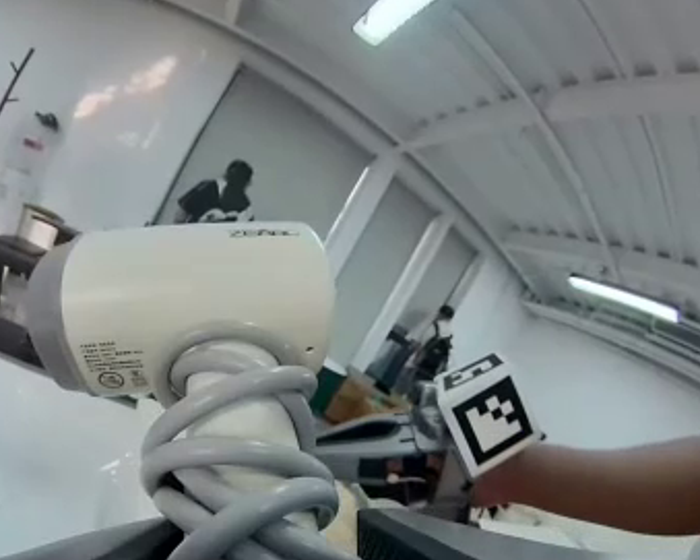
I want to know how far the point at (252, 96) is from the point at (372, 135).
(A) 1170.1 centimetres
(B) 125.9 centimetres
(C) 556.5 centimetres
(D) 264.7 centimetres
(B) 125.9 centimetres
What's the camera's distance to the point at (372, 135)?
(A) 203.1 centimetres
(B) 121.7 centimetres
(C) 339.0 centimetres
(C) 339.0 centimetres
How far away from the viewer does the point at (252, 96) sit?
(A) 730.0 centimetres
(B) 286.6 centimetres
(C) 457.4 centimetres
(B) 286.6 centimetres
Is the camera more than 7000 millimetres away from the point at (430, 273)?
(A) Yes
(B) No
(B) No
